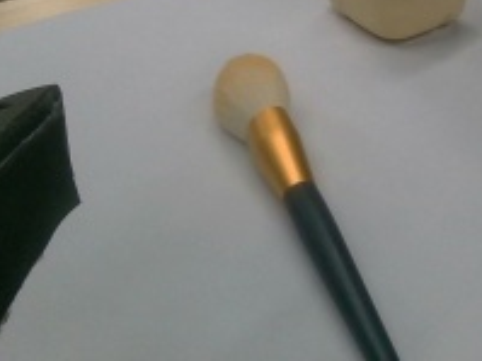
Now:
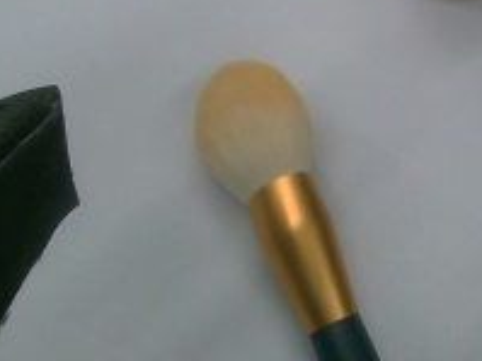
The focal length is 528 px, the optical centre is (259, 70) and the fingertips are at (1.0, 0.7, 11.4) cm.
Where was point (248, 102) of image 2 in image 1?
[248, 68]
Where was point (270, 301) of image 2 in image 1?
[255, 196]
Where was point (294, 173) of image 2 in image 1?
[274, 106]
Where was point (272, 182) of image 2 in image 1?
[260, 111]
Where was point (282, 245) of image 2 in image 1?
[263, 148]
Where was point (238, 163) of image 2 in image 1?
[240, 103]
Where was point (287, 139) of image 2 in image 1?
[272, 90]
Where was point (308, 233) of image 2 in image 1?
[282, 137]
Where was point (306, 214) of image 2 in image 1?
[281, 128]
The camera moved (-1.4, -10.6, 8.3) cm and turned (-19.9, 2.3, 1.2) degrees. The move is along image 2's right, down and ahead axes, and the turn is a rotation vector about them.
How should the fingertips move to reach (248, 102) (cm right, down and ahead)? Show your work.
In image 1: (248, 68)
Lens distortion: small
Without the rotation = (248, 68) rotated by (19.9, -2.3, -1.2) degrees = (223, -123)
Disparity in y = -123 - 102 = -225 px
Pixels from centre = -123 - 70 = -193 px
Depth = (focal length × move down - pixels from centre × move ahead) / disparity = (528 × (-10.6) - (-193) × 8.3) / (-225) = (-5596.8 - (-1601.9)) / (-225) = -3994.9 / (-225) = 17.8 cm
Right of the camera = (x - centre x) × depth / focal length = (248 - 259) × 17.8 / 528 = -0.4 cm
Down from the camera = (y - centre y) × depth / focal length = (102 - 70) × 17.8 / 528 = 1.1 cm
Offset = (right, down, depth) - fingertips = (-0.4, 1.1, 17.8) - (1.0, 0.7, 11.4) = (-1.4, 0.4, 6.4) cm
If I closed now, would that point be between the fingertips? no
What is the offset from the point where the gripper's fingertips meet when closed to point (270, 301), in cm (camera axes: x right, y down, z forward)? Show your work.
In image 1: (255, 196)
Lens distortion: small
Without the rotation = (255, 196) rotated by (19.9, -2.3, -1.2) degrees = (235, 10)
Disparity in y = 10 - 301 = -291 px
Pixels from centre = 10 - 70 = -60 px
Depth = (focal length × move down - pixels from centre × move ahead) / disparity = (528 × (-10.6) - (-60) × 8.3) / (-291) = (-5596.8 - (-498)) / (-291) = -5098.8 / (-291) = 17.5 cm
Right of the camera = (x - centre x) × depth / focal length = (270 - 259) × 17.5 / 528 = 0.4 cm
Down from the camera = (y - centre y) × depth / focal length = (301 - 70) × 17.5 / 528 = 7.7 cm
Offset = (right, down, depth) - fingertips = (0.4, 7.7, 17.5) - (1.0, 0.7, 11.4) = (-0.6, 7.0, 6.1) cm
If I closed now, would that point be between the fingertips? no
